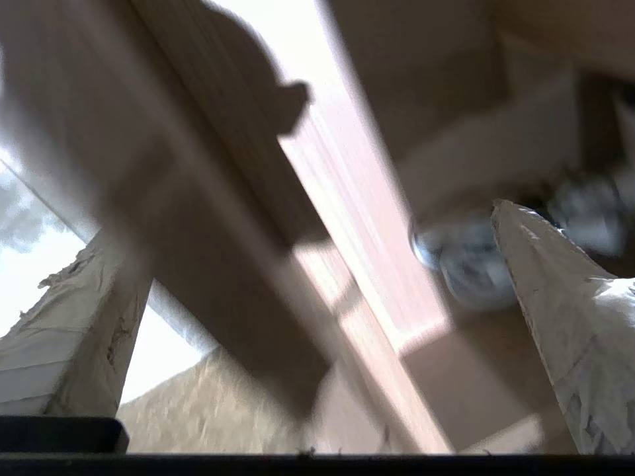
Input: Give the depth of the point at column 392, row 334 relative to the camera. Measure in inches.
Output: It's 17.2 inches away.
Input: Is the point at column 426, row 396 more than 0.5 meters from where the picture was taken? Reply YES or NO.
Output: NO
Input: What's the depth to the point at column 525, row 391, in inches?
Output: Looks like 14.7 inches.
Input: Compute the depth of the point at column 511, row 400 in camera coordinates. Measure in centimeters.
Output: Close to 37.2 centimeters.
